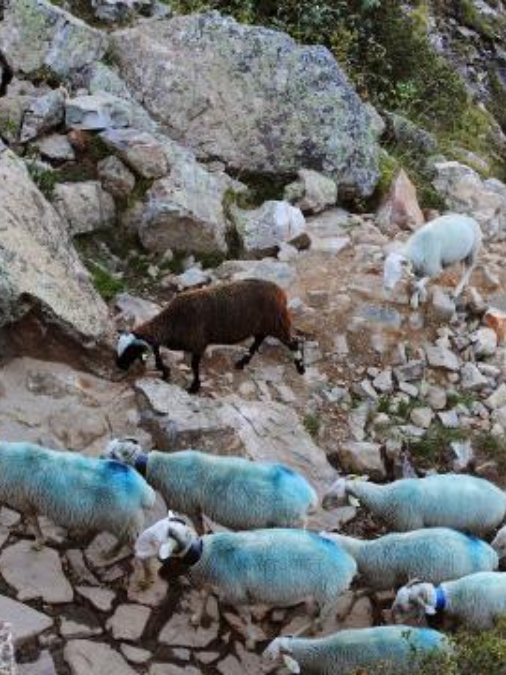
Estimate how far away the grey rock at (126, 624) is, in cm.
649.6
